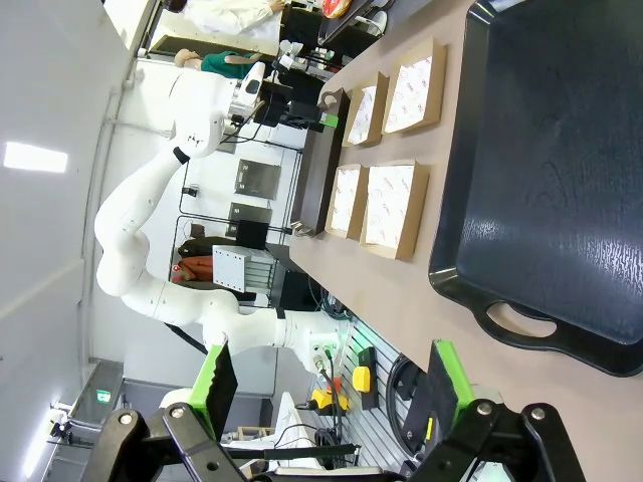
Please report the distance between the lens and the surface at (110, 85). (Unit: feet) 10.7 feet
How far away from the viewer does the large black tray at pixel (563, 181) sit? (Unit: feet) 0.9 feet
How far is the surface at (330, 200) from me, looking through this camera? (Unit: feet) 2.9 feet
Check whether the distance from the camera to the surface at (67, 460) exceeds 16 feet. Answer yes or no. no
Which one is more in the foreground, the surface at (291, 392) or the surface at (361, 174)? the surface at (361, 174)
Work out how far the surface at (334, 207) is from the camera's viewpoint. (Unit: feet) 2.7 feet
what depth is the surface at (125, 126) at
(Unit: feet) 12.3 feet
